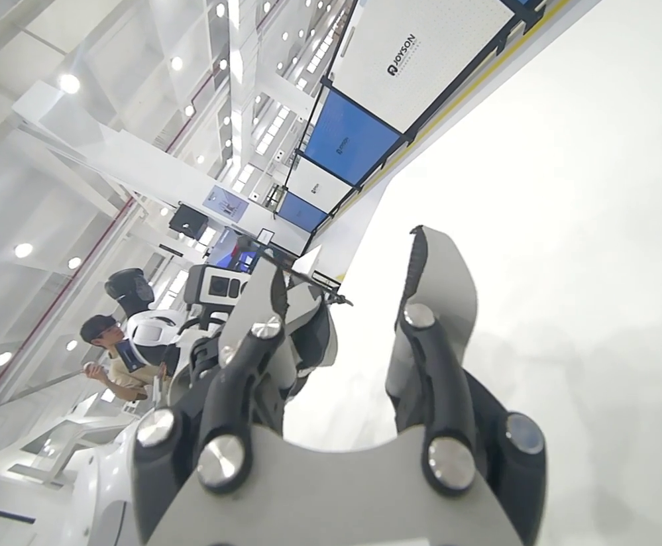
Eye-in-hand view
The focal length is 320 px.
how far is the spot at pixel <54, 488> from the spot at pixel <305, 84> in real life
Tell me briefly. Answer: Looks like 8.179 metres.
Estimate the camera's range to the spot at pixel <618, 504>. Tell me briefly. Answer: 0.119 metres from the camera.
Does the gap between the lens and the spot at pixel <54, 488> exceed 2.2 metres? Answer yes or no. Answer: Yes
The spot at pixel <183, 42> is it farther from camera than the spot at pixel <552, 316>? Answer yes or no. Answer: Yes
Let me know how far beyond the spot at pixel <501, 348> the spot at pixel <305, 84> sits along the viewing direction. Tell me briefly. Answer: Something like 5.808 metres.
